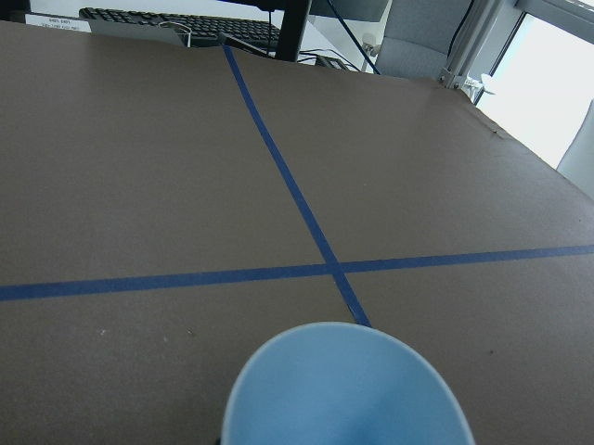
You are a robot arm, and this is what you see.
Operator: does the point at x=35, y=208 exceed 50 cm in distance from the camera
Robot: nope
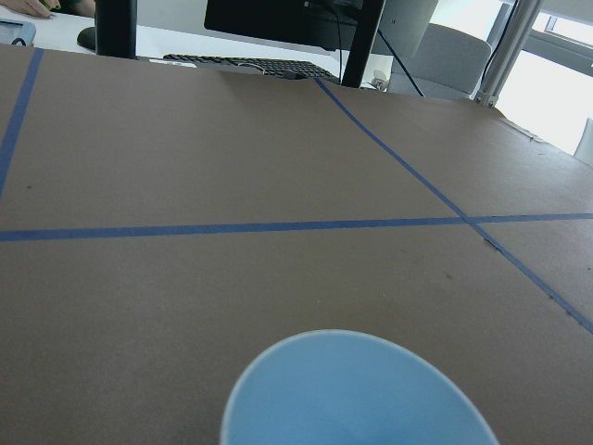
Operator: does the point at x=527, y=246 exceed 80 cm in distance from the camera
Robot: nope
